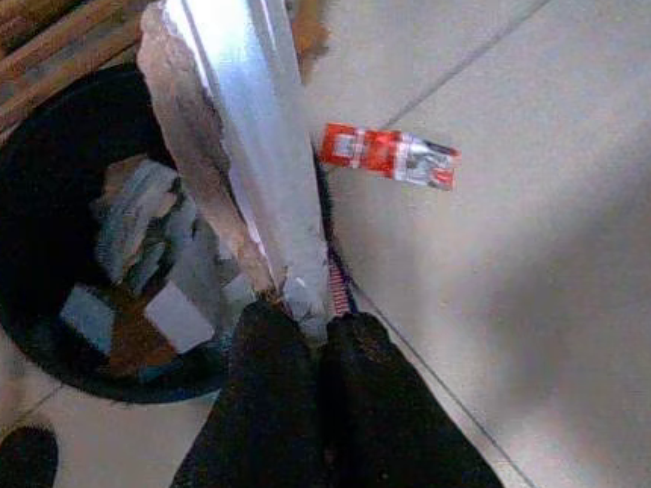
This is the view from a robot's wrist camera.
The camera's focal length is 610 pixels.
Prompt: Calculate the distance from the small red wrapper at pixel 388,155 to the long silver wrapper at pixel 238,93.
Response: 69.7cm

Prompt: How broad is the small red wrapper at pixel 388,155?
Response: 5.9cm

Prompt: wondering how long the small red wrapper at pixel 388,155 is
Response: 17.1cm

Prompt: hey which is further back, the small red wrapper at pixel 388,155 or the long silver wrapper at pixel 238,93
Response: the small red wrapper

